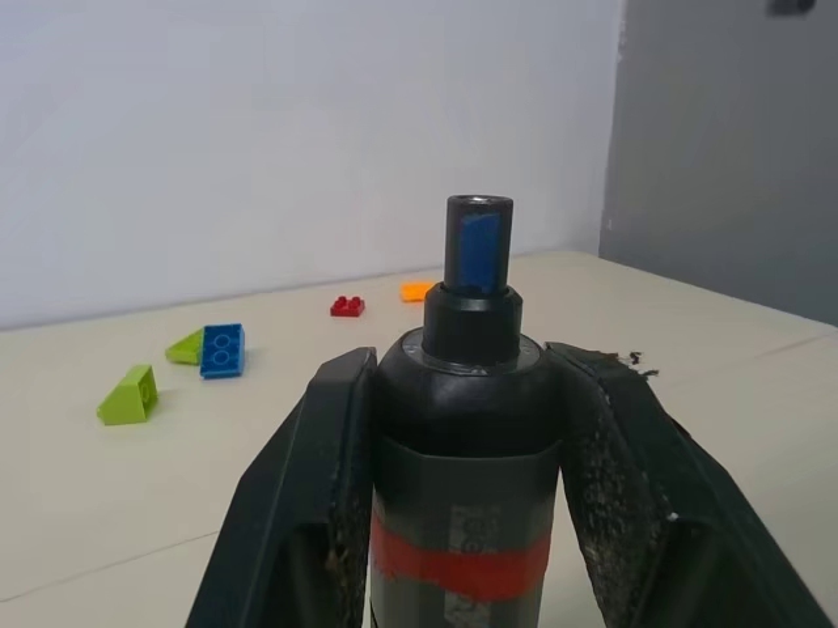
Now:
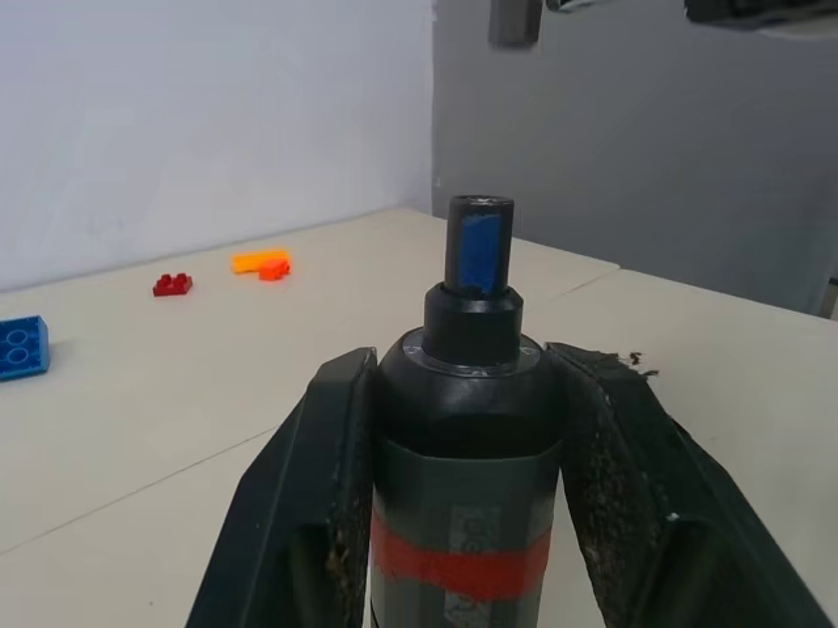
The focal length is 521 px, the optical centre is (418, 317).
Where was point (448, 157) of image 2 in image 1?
[621, 199]
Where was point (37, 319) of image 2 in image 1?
[238, 327]
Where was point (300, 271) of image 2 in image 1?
hidden
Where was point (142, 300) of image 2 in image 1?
[321, 318]
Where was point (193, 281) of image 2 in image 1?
[365, 305]
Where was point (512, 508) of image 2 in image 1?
on the gripper
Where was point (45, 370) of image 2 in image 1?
[239, 373]
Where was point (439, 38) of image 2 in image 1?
[622, 78]
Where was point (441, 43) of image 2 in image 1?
[624, 84]
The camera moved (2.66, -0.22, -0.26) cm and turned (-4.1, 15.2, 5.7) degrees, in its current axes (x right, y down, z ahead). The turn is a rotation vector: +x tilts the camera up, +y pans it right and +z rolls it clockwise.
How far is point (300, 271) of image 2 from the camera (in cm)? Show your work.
In image 1: hidden, so can't triangulate
Depth by eye: about 59.4 cm
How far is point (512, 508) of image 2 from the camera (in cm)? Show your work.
In image 1: it moves with the camera, so can't triangulate
Depth by eye: about 8.0 cm
